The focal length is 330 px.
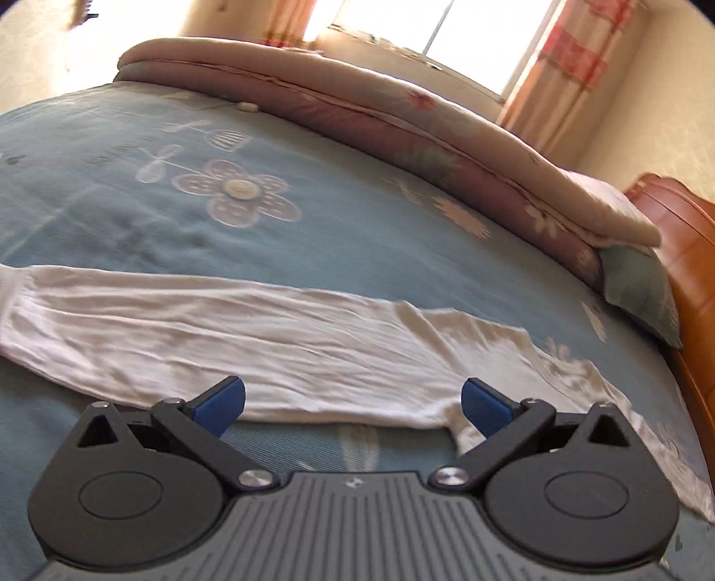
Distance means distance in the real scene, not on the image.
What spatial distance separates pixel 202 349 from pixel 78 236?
0.624 feet

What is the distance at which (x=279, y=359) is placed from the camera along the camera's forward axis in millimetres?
246

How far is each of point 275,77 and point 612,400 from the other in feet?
3.467

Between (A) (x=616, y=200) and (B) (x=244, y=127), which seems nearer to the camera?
(B) (x=244, y=127)

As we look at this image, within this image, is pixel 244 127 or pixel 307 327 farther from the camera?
pixel 244 127

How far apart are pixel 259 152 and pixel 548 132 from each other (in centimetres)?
224.4

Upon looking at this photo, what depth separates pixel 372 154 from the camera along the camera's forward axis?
2.577 ft

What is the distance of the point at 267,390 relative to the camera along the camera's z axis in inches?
8.77

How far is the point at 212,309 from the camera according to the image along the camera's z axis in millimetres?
254

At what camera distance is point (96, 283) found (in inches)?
8.56

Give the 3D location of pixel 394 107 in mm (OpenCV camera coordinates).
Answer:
(102, -486, 726)

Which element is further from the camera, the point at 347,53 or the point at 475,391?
the point at 347,53

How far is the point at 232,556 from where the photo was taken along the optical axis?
0.125ft

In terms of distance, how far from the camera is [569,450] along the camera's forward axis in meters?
0.059

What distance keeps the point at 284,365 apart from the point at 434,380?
14.1cm

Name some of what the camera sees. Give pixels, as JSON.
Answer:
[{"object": "blown-out window", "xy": [428, 31]}]

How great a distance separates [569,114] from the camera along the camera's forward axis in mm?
1725

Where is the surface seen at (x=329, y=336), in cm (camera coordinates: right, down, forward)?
(-2.1, 3.0, 28.3)
